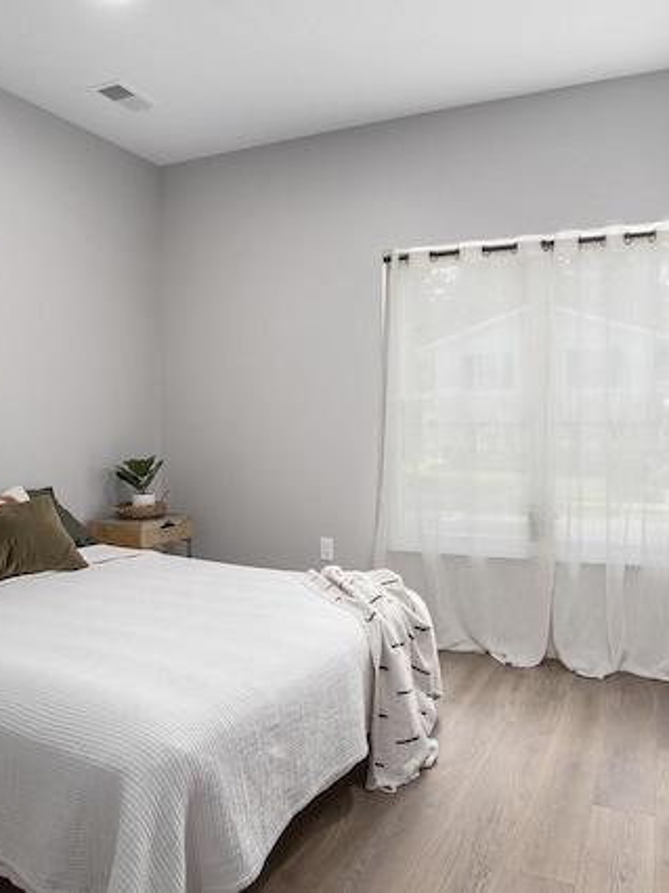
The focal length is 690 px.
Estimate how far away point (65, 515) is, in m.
3.34
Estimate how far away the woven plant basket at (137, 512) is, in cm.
380.7
